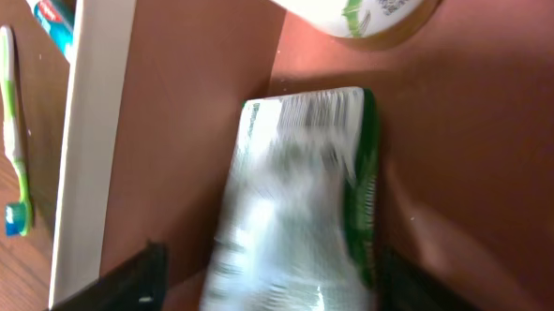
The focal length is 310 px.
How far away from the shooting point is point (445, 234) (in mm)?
118

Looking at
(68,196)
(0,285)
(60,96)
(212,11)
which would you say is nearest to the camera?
(68,196)

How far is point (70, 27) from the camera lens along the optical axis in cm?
19.9

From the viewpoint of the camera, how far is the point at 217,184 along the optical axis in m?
0.132

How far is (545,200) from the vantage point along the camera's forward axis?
0.340 ft

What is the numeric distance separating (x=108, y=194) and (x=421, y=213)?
0.370 ft

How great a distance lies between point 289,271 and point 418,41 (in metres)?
0.100

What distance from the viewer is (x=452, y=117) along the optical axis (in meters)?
0.115

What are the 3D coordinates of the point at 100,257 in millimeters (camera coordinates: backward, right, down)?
(-92, -54, 31)

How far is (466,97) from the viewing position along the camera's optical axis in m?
0.112

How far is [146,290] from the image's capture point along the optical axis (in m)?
0.078

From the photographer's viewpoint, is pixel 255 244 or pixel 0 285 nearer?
pixel 255 244

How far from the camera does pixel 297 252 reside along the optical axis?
4.29 inches

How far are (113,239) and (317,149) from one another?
7.3cm

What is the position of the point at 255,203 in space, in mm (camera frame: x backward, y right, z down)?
(-117, -8, 19)

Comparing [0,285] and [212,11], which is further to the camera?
[0,285]

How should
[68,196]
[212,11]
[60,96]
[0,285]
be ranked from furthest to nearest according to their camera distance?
1. [0,285]
2. [60,96]
3. [212,11]
4. [68,196]

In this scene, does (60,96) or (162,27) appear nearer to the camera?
(162,27)

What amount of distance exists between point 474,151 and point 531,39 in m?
0.040

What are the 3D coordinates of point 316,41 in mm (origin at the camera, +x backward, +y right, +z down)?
(-136, 17, -51)

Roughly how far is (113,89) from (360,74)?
3.68 inches

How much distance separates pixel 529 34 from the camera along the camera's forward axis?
0.103m

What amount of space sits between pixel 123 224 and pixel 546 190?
140 mm
